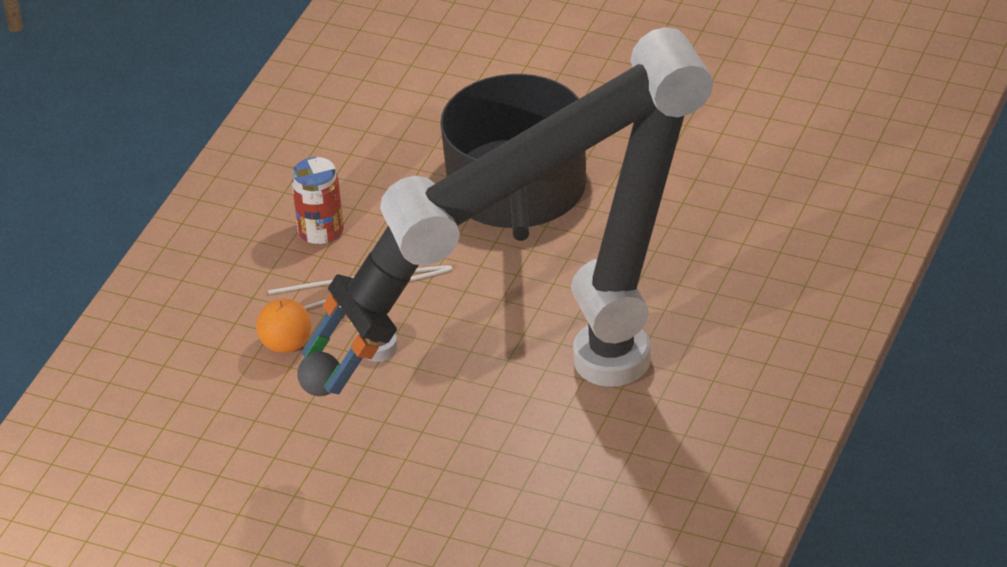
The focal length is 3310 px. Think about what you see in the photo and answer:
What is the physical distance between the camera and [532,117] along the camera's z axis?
466.6 cm

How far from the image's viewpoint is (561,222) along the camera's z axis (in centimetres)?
455.9

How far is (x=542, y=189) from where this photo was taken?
14.814ft

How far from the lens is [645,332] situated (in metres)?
4.34

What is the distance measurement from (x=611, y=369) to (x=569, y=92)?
487 millimetres

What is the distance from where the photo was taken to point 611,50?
15.879 ft

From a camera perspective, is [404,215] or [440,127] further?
[440,127]

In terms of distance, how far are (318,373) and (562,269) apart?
475mm

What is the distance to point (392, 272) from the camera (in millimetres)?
4091

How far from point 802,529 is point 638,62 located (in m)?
0.62

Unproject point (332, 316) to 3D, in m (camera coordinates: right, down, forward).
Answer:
(-0.216, 0.041, 4.172)

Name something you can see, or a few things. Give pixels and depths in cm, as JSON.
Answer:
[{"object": "ball", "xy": [316, 372], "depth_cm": 415.4}]

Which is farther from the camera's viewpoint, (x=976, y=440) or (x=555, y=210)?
(x=976, y=440)

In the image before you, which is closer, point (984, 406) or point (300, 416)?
point (300, 416)

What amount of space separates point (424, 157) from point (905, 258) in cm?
70.4

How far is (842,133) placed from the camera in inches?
183.86

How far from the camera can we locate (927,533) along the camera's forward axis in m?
5.19

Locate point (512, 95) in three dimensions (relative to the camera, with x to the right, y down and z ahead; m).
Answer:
(0.013, -0.263, 4.645)
